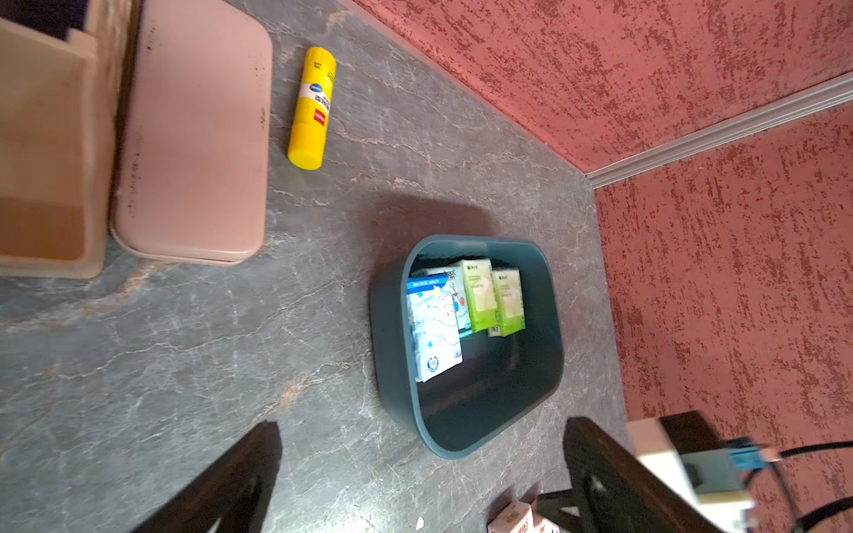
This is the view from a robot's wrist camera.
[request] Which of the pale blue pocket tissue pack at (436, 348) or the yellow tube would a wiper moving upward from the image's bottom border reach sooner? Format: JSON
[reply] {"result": "the pale blue pocket tissue pack"}
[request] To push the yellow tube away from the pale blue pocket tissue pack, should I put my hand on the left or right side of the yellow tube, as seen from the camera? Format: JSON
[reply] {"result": "right"}
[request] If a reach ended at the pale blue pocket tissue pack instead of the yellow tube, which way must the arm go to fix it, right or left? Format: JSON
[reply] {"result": "left"}
